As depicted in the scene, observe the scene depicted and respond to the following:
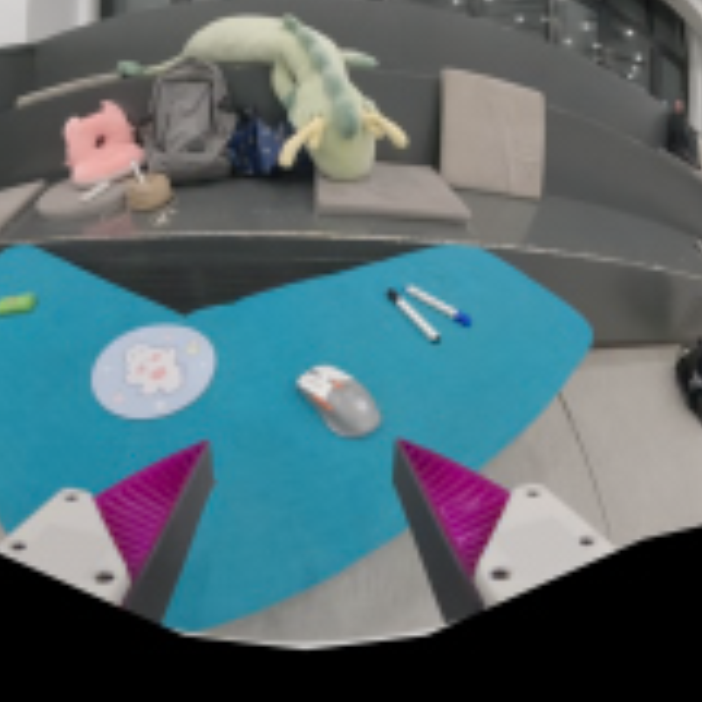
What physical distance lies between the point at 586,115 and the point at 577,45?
1133 mm

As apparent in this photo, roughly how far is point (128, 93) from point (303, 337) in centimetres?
125.8

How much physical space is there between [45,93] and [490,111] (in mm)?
1863

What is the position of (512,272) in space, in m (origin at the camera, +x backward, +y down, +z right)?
(-0.860, -0.179, 0.398)

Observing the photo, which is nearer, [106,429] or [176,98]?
[106,429]

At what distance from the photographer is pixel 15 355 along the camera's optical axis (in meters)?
0.48

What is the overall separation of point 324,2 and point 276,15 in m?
0.24

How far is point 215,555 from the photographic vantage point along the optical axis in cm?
34.4

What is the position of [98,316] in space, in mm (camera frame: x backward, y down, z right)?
(-592, -53, -464)

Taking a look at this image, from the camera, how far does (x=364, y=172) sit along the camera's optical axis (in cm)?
112.1

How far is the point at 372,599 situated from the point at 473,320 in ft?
1.98

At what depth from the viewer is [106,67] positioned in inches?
48.74

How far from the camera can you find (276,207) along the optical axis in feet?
3.36

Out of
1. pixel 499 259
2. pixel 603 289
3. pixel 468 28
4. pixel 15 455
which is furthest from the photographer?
pixel 468 28

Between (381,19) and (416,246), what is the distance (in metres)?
1.35

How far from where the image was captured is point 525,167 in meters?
1.29

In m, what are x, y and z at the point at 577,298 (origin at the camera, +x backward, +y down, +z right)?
(-1.118, -0.149, 0.776)

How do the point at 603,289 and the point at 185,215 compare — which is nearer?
the point at 185,215

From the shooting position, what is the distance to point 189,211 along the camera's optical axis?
971mm

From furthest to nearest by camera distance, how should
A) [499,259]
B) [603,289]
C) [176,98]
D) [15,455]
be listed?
[603,289], [176,98], [499,259], [15,455]

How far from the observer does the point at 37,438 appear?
38.3 centimetres

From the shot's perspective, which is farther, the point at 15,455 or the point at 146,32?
the point at 146,32

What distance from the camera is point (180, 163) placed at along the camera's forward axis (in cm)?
104.0
